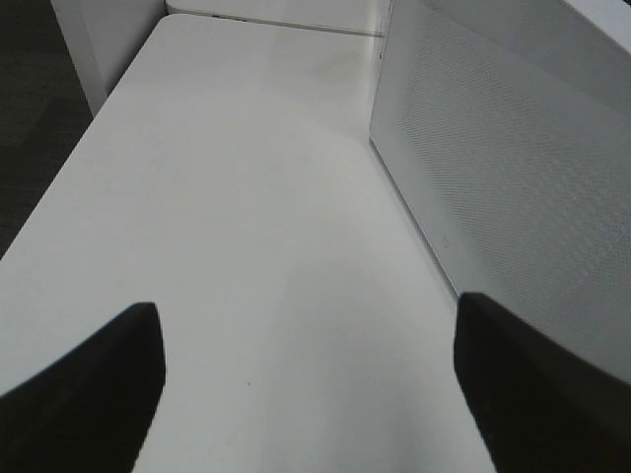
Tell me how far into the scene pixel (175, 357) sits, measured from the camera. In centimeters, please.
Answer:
37 centimeters.
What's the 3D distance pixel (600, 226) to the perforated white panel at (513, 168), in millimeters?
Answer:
74 millimeters.
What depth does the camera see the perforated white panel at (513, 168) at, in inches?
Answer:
13 inches.
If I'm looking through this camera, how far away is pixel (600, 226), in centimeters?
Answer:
27 centimeters.
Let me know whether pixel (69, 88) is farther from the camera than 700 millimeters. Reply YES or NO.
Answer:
YES.
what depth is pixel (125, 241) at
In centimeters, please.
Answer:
44 centimeters.
